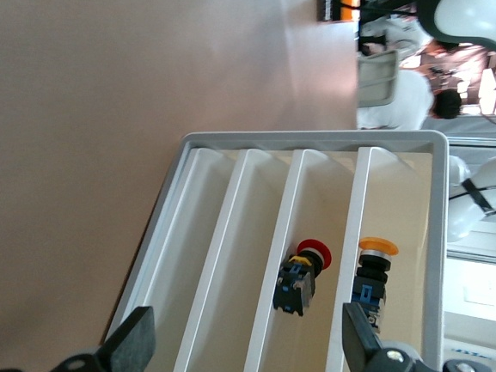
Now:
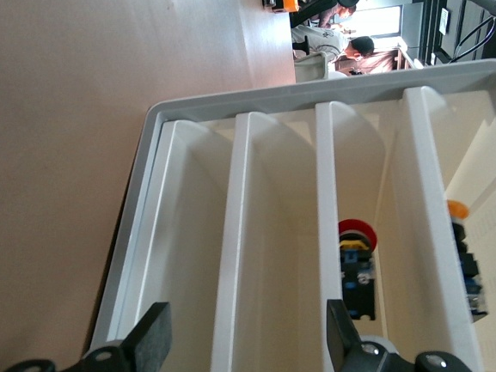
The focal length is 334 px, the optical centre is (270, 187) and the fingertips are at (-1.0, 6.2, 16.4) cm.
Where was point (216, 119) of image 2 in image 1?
[229, 149]
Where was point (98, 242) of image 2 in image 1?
[132, 235]
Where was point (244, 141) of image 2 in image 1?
[239, 172]
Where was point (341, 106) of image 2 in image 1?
[315, 153]
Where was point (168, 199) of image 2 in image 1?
[187, 205]
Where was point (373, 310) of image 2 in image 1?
[301, 309]
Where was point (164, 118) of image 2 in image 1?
[192, 145]
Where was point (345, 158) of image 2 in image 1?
[320, 190]
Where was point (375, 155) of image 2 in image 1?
[346, 189]
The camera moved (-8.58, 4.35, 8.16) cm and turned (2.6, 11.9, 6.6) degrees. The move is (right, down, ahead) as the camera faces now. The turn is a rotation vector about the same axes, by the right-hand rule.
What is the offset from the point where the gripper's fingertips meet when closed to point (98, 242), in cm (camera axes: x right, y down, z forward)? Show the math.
Match in image 1: (132, 235)
Lens distortion: small
With the camera's turn undone = (132, 235) rotated by (-2.6, -11.9, -6.6) degrees = (49, 279)
Shift in x = 49 - 98 = -49 px
Pixels from centre = 49 - 270 = -221 px
Depth = (focal length * move right - pixels from centre * move ahead) / shift = (334 * (-8.58) - (-221) * 8.16) / (-49) = (-2865.72 - (-1803.36)) / (-49) = -1062.36 / (-49) = 21.7 cm
Right of the camera ~ -11.3 cm
Down from the camera ~ 3.6 cm
Offset = (right, down, depth) - fingertips = (-11.3, 3.6, 21.7) - (-1.0, 6.2, 16.4) = (-10.3, -2.6, 5.3) cm
Between the fingers? no
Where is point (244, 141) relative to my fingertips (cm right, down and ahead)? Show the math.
Match in image 1: (239, 172)
Lens distortion: small
With the camera's turn undone = (239, 172) rotated by (-2.6, -11.9, -6.6) degrees = (166, 195)
Shift in x = 166 - 244 = -78 px
Pixels from centre = 166 - 270 = -104 px
Depth = (focal length * move right - pixels from centre * move ahead) / shift = (334 * (-8.58) - (-104) * 8.16) / (-78) = (-2865.72 - (-848.64)) / (-78) = -2017.08 / (-78) = 25.9 cm
Right of the camera = (x - centre x) * depth / focal length = (244 - 270) * 25.9 / 334 = -2.0 cm
Down from the camera = (y - centre y) * depth / focal length = (141 - 187) * 25.9 / 334 = -3.6 cm
Offset = (right, down, depth) - fingertips = (-2.0, -3.6, 25.9) - (-1.0, 6.2, 16.4) = (-1.0, -9.8, 9.5) cm
Between the fingers? no
